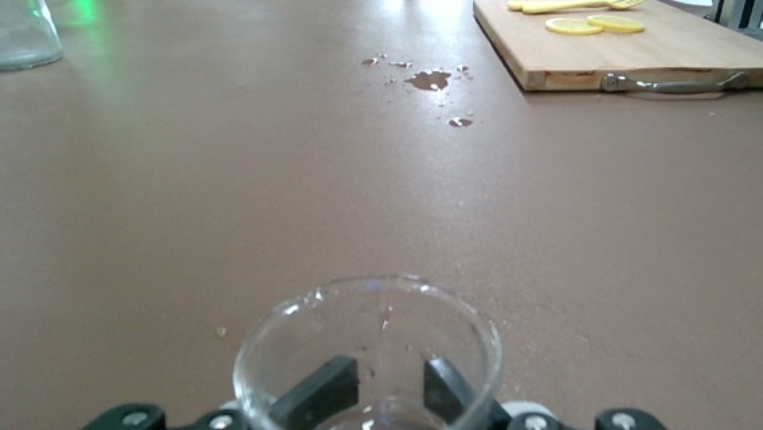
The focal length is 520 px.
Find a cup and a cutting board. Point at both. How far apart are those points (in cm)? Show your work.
Cup: pixel (366, 379), depth ≈ 14.6 cm
Cutting board: pixel (683, 46), depth ≈ 46.3 cm
Difference across the image ≈ 30.4 cm
Depth difference = 46.3 − 14.6 = 31.7 cm
Total distance = √(difference across the image² + depth difference²) = √(30.4² + 31.7²) = 43.9 cm
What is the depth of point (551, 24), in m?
0.521
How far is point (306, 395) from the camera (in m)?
0.129
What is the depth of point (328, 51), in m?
0.526
